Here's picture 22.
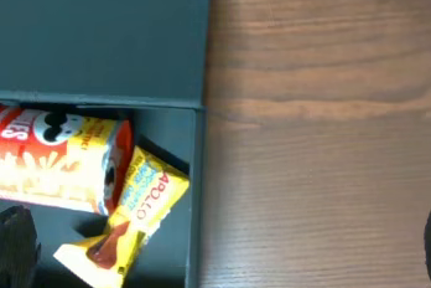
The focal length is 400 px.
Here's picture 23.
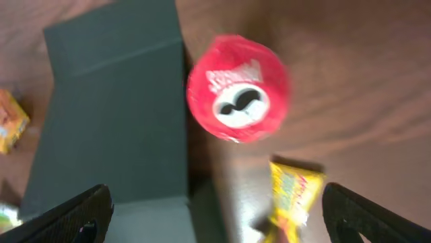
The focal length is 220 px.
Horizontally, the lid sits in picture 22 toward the left.
